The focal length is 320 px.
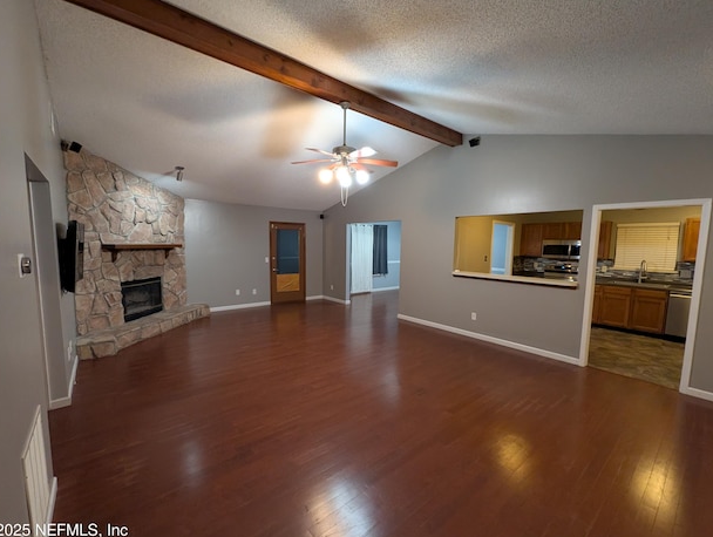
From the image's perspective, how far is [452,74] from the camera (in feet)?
8.70

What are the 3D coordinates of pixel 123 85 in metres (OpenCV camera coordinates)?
(-2.20, -1.73, 3.06)

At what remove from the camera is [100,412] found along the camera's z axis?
9.22 ft

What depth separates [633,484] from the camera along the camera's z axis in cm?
202

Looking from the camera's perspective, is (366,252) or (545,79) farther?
(366,252)

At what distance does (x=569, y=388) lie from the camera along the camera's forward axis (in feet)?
11.1

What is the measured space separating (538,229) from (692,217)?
2.21 m

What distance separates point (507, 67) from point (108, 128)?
4.30 m

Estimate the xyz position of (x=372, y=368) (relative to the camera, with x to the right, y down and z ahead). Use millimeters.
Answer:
(191, 1214, 3848)

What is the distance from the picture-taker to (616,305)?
215 inches

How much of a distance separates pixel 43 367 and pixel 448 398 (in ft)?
10.2

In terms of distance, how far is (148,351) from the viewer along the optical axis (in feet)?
14.3

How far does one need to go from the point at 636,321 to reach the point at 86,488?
709cm

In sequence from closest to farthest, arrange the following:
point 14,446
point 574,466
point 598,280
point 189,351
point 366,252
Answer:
point 14,446
point 574,466
point 189,351
point 598,280
point 366,252

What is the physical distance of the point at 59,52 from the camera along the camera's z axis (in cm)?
262

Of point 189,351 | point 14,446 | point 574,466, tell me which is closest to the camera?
point 14,446

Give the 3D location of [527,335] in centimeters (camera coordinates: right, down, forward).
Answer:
(242, 96, 451)

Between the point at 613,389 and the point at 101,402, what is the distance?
5.10m

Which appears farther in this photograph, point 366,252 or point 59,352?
point 366,252

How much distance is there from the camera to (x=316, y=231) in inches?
331

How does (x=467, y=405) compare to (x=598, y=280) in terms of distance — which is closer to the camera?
(x=467, y=405)

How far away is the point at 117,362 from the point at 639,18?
5.45 metres

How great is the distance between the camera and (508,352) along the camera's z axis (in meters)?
4.49
